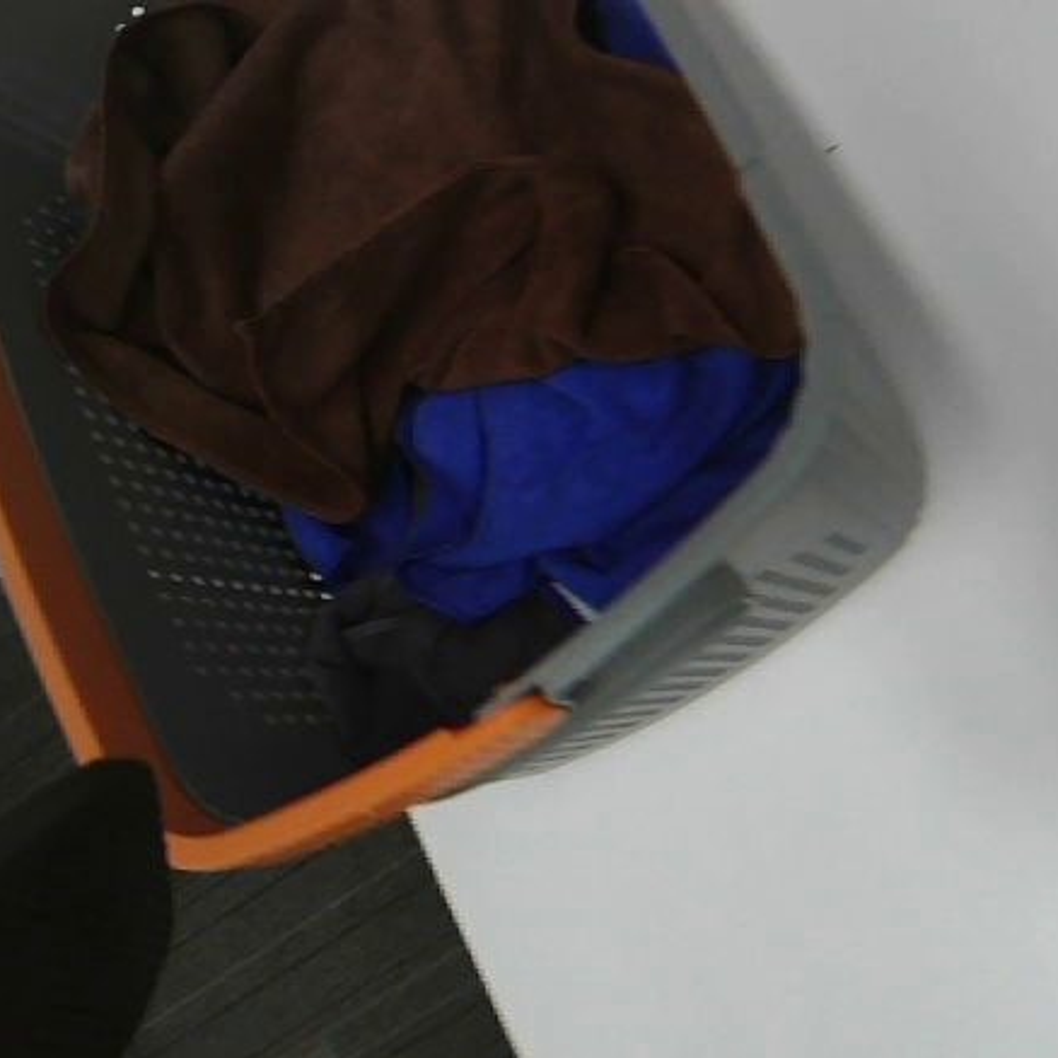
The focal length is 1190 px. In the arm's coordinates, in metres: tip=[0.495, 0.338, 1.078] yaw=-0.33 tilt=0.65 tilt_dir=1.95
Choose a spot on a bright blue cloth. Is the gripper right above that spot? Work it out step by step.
Bright blue cloth: at (576, 469)
Where the gripper would land: (1048, 721)
Offset right in the image ≈ -0.153 m
Offset up in the image ≈ 0.087 m
Image right, in the arm's axes = (cos(yaw), sin(yaw)) = (cos(-0.33), sin(-0.33)) = (0.946, -0.324)
Image up, in the arm's axes = (-sin(yaw), cos(yaw)) = (0.324, 0.946)
Move = offset right * image right + offset up * image up = -0.153 * (0.946, -0.324) + 0.087 * (0.324, 0.946) = (-0.117, 0.132) m
New position = tip + move = (0.495, 0.338) + (-0.117, 0.132) = (0.378, 0.470) m
Distance to move = sqrt((-0.117)^2 + 0.132^2) = 0.176 m
Lined up (within 0.02 m)? 0.176 >= 0.02, so no
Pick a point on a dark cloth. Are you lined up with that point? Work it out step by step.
Dark cloth: at (397, 643)
Where the gripper would land: (1048, 721)
Offset right in the image ≈ -0.229 m
Offset up in the image ≈ 0.024 m
Image right, in the arm's axes = (cos(yaw), sin(yaw)) = (cos(-0.33), sin(-0.33)) = (0.946, -0.324)
Image up, in the arm's axes = (-sin(yaw), cos(yaw)) = (0.324, 0.946)
Move = offset right * image right + offset up * image up = -0.229 * (0.946, -0.324) + 0.024 * (0.324, 0.946) = (-0.209, 0.097) m
New position = tip + move = (0.495, 0.338) + (-0.209, 0.097) = (0.286, 0.435) m
Distance to move = sqrt((-0.209)^2 + 0.097^2) = 0.230 m
Lined up (within 0.02 m)? 0.230 >= 0.02, so no
